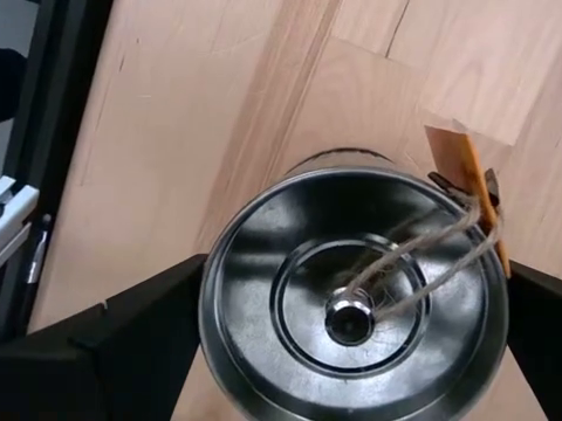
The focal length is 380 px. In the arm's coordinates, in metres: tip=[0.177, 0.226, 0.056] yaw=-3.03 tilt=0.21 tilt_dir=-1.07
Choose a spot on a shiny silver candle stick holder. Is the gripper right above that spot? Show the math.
Shiny silver candle stick holder: pixel (354, 309)
Spot straight below the gripper: (355, 275)
Offset right in the image ≈ 0.000 m
Offset up in the image ≈ 0.000 m
Image right, in the arm's axes = (cos(yaw), sin(yaw)) = (cos(-3.03), sin(-3.03)) = (-0.994, -0.111)
Image up, in the arm's axes = (-sin(yaw), cos(yaw)) = (0.111, -0.994)
Move = offset right × image right + offset up × image up = 0.000 × (-0.994, -0.111) + 0.000 × (0.111, -0.994) = (0.000, 0.000) m
New position = tip + move = (0.177, 0.226) + (0.000, 0.000) = (0.177, 0.226) m
Distance to move = √(0.000² + 0.000²) = 0.000 m
Lined up (within 0.02 m)? 0.000 < 0.02, so yes
